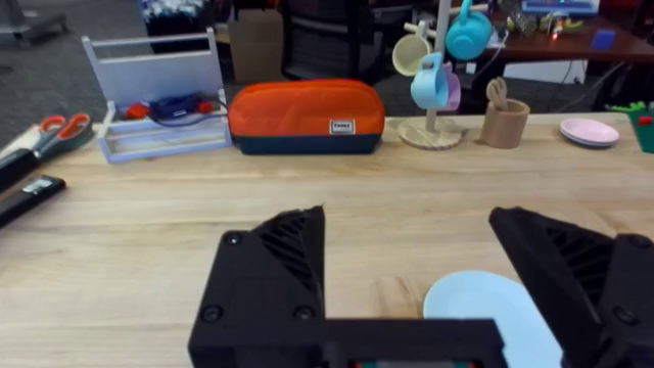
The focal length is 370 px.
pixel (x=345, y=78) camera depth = 1928 mm.
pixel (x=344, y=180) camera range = 511 mm.
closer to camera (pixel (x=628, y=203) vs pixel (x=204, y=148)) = Pixel (x=628, y=203).
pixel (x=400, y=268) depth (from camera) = 383 mm.
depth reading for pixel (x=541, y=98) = 2597 mm.
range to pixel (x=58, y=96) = 3063 mm.
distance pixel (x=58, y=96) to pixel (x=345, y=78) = 2570 mm.
